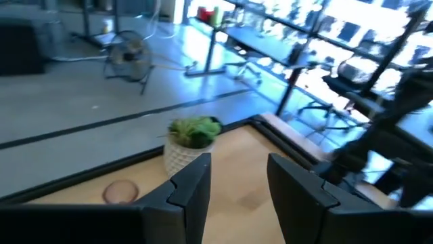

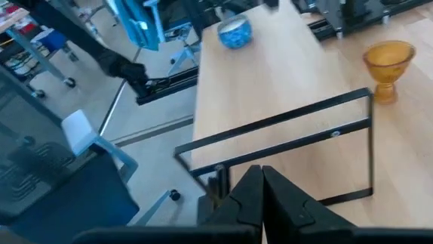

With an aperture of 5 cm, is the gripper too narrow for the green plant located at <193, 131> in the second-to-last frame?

Yes.

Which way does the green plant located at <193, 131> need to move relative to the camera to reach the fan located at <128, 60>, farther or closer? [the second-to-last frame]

Farther.

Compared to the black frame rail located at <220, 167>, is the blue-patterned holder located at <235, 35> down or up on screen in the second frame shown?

Up.

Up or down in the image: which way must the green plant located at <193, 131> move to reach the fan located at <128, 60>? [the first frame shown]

Up.

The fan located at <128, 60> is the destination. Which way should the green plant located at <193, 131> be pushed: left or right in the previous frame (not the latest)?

Left.

